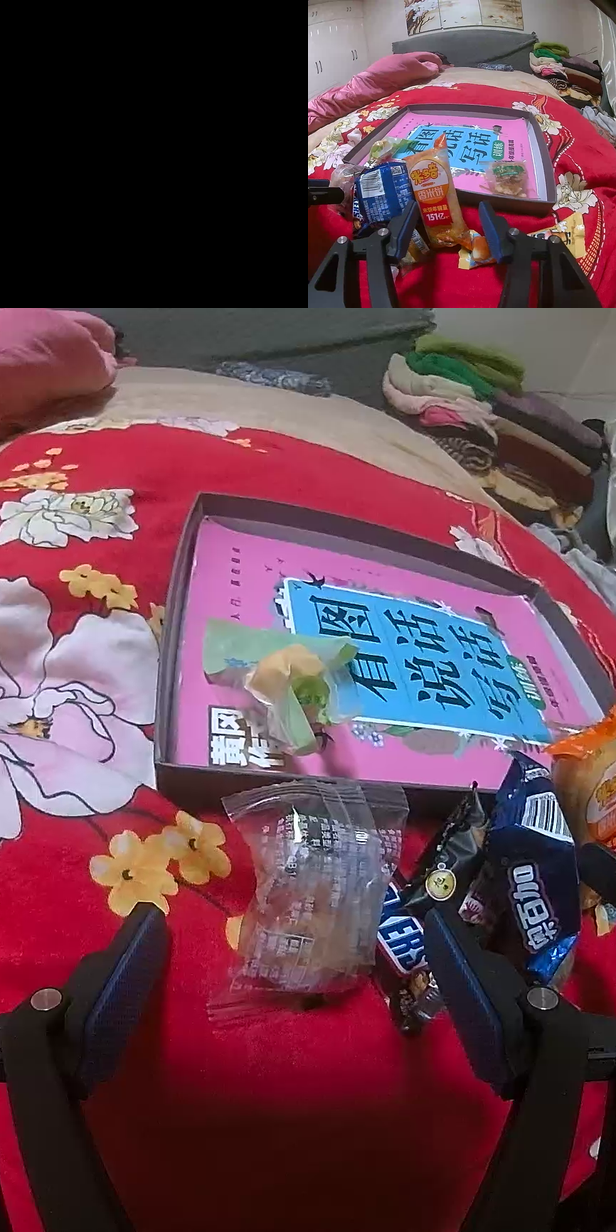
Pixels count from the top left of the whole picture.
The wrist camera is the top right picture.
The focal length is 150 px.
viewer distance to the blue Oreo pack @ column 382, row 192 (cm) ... 11.1
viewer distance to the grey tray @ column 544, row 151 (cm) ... 18.3
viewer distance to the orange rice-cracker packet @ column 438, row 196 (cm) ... 11.1
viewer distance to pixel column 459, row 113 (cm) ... 32.5
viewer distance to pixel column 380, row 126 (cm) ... 26.6
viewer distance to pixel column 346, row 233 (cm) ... 11.6
